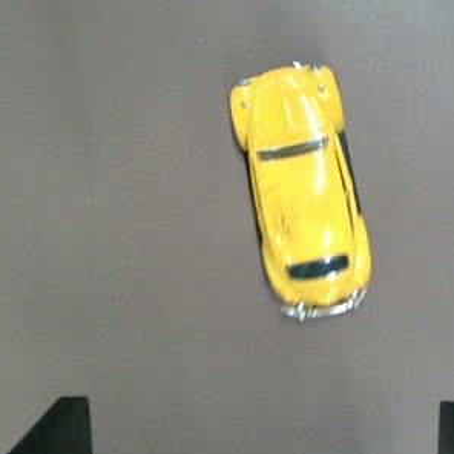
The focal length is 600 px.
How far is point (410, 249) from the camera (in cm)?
27.1
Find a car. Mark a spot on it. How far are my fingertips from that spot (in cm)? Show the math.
Where the fingertips would meet: pixel (270, 413), depth ≈ 16.4 cm
Car: pixel (301, 190), depth ≈ 23.7 cm
Ahead = object depth - fingertip depth = 23.7 - 16.4 = 7.3 cm
Right of the fingertips ≈ 0.8 cm
Down from the fingertips ≈ -6.2 cm
Straight-line distance = sqrt(ahead^2 + right^2 + down^2) = sqrt(7.3^2 + 0.8^2 + (-6.2)^2) = 9.6 cm
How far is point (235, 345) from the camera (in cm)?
27.4
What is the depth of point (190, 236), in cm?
27.2
